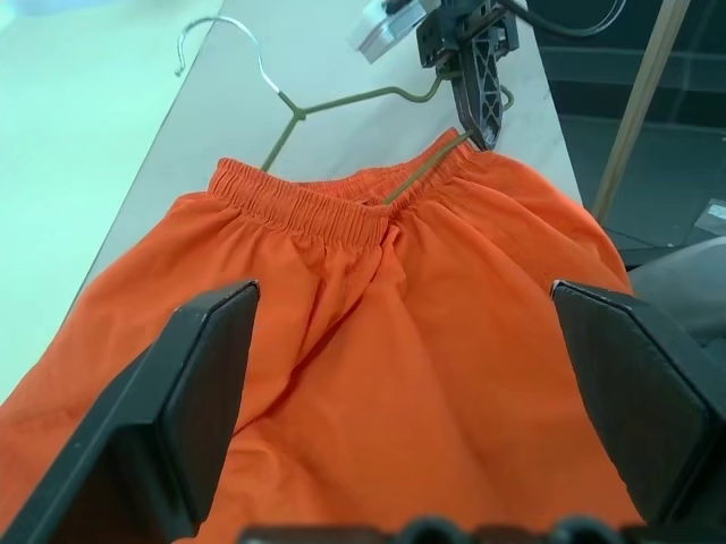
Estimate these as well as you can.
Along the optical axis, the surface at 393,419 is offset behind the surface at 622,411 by 169 millimetres.
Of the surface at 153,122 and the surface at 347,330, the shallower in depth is the surface at 347,330.
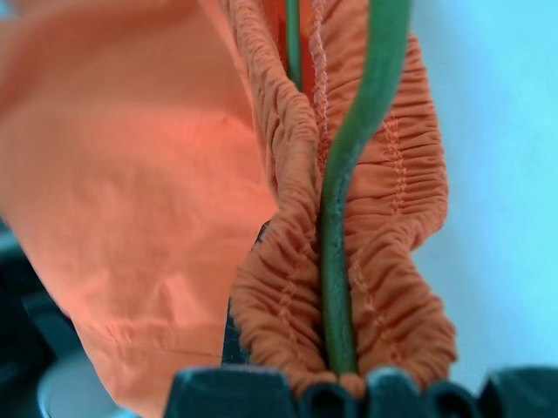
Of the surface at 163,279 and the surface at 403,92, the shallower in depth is the surface at 403,92.
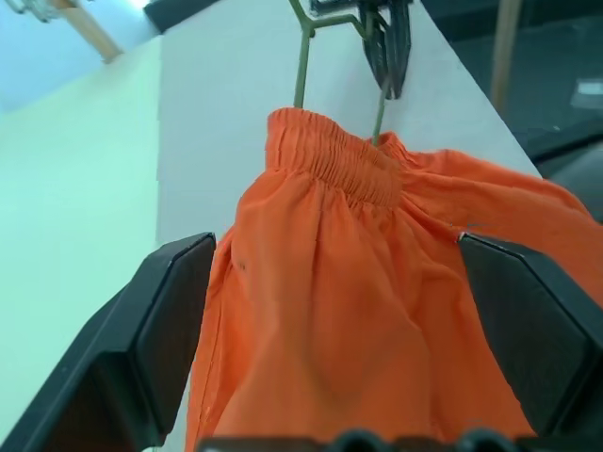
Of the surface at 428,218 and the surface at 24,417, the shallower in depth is the surface at 24,417.
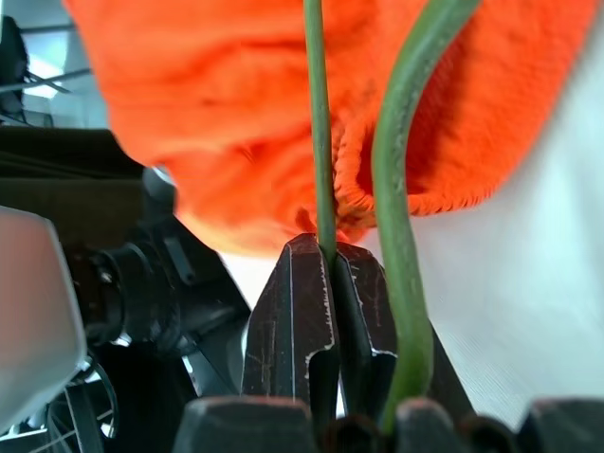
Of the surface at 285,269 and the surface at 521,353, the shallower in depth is the surface at 285,269.
